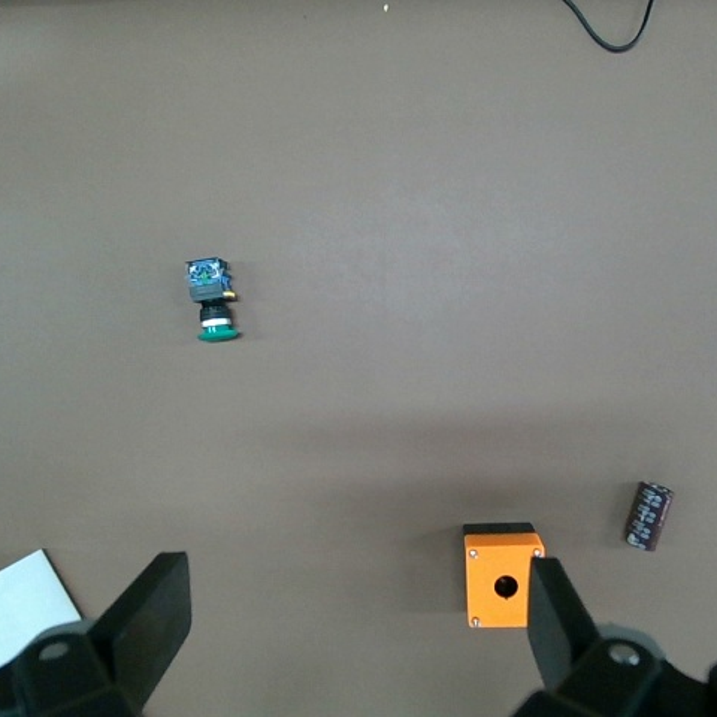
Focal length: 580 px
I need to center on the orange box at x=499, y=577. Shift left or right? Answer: Right
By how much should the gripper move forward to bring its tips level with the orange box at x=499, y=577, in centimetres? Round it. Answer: 36 cm
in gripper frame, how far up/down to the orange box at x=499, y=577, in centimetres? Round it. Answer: Down: 19 cm
